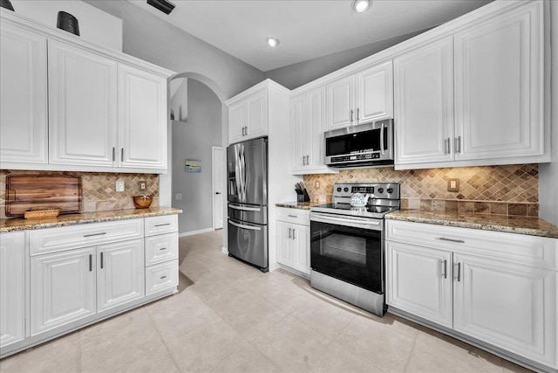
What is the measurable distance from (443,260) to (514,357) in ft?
2.27

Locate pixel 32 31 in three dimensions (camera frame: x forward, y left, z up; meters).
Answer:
(1.80, 2.00, 1.25)

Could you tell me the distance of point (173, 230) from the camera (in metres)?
2.39

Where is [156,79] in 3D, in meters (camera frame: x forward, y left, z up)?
(2.50, 1.38, 1.21)

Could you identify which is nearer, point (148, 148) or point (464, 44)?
point (464, 44)

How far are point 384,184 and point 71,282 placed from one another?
10.3 feet

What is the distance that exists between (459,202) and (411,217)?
0.73 metres

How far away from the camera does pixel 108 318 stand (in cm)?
199

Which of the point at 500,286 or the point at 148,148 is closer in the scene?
the point at 500,286

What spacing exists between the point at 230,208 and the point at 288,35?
2606mm

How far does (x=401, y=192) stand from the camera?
2520 millimetres

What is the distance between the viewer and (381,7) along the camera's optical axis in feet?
7.95

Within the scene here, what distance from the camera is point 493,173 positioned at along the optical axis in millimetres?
2008

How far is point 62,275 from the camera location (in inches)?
69.3

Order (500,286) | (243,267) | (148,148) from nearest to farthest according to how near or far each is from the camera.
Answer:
1. (500,286)
2. (148,148)
3. (243,267)

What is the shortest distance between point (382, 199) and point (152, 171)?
2.68 meters

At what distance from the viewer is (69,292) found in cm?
179

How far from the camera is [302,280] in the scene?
2.77 meters

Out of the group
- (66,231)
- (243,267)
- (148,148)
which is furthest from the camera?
(243,267)

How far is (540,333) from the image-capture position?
1.36 metres

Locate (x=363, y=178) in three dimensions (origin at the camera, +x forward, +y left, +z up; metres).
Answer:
(2.83, -1.07, 0.10)

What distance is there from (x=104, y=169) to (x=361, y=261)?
8.78 ft
